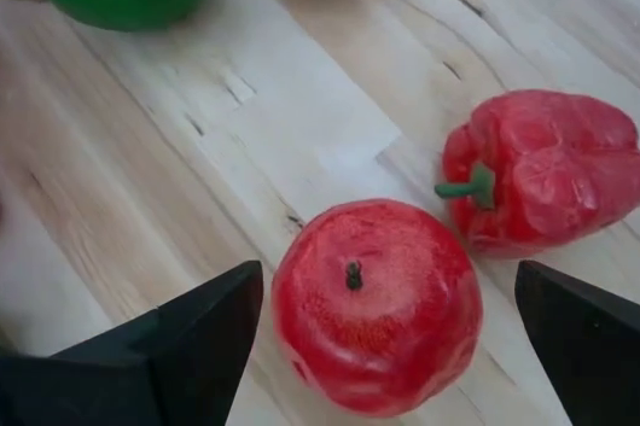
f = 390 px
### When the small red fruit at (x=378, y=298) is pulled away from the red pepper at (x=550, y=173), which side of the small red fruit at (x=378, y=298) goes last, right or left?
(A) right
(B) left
A

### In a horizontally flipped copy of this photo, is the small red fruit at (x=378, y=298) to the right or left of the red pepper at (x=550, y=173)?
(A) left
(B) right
B

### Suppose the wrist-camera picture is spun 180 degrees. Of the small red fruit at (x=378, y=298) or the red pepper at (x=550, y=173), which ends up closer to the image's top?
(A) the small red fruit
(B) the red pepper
A

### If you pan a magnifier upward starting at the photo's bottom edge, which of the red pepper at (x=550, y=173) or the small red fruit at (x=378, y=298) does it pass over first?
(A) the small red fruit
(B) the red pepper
A

